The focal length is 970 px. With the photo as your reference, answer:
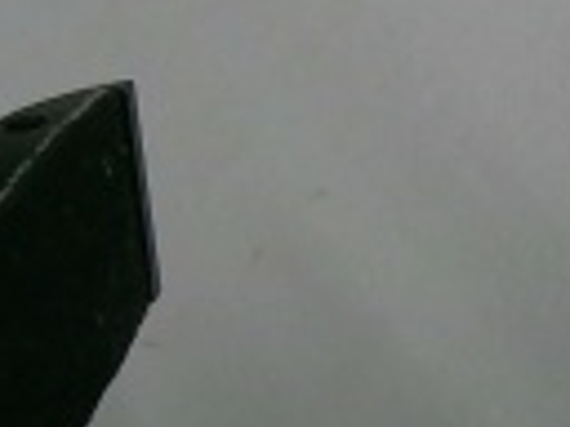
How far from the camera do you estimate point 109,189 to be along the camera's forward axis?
0.310 ft

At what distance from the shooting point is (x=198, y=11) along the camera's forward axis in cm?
19.0

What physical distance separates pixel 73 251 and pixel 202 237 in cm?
7.5

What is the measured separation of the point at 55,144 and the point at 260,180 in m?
0.083

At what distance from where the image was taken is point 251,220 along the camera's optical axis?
0.163m

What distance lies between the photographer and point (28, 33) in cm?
19.5

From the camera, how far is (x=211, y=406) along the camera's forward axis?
14.8 centimetres

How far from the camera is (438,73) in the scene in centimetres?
17.2

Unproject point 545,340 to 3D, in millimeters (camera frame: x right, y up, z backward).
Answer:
(39, -19, -142)

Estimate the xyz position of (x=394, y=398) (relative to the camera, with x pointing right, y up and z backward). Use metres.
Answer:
(0.016, -0.026, -0.142)

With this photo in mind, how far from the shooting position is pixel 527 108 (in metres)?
0.164

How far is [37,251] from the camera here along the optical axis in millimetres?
82

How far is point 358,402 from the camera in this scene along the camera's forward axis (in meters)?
0.143

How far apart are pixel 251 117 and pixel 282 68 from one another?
12 mm

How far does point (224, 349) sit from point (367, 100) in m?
0.050

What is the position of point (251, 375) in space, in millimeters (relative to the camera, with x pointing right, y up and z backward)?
(-4, -23, -149)
